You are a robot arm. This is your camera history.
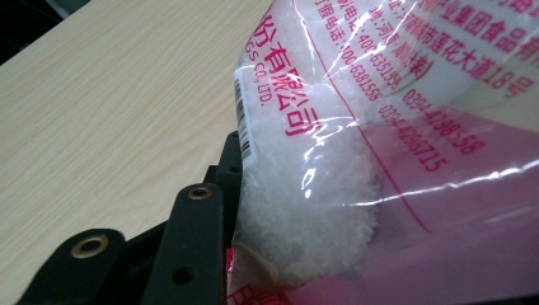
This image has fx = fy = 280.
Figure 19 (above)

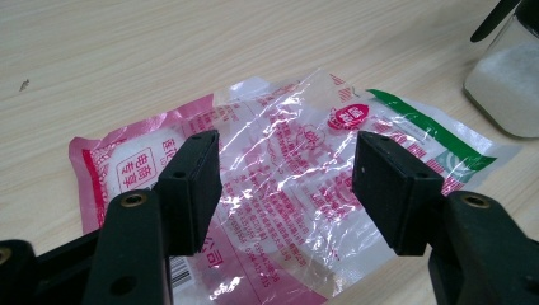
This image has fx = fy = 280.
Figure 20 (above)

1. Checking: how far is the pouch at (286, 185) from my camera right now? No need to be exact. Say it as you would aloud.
sixteen centimetres
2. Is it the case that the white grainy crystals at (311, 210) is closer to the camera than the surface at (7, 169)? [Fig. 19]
yes
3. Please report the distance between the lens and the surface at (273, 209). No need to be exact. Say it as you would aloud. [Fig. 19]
eight centimetres
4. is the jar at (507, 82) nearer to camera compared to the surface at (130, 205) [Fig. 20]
no
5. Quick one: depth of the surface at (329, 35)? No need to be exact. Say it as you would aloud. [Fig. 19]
eleven centimetres
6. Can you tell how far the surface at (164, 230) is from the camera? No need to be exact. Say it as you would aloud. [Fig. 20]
seven centimetres
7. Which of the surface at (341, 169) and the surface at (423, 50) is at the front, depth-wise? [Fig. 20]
the surface at (341, 169)
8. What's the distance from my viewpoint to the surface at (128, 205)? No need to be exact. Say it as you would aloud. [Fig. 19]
twenty centimetres
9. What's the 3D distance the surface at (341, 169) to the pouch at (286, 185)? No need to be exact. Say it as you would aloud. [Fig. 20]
three centimetres
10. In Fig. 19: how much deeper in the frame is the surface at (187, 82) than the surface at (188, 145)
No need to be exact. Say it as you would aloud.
four centimetres
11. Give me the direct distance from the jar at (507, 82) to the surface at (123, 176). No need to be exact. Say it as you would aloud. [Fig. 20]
twenty-seven centimetres
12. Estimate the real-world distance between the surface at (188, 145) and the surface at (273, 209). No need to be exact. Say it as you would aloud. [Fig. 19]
fifteen centimetres
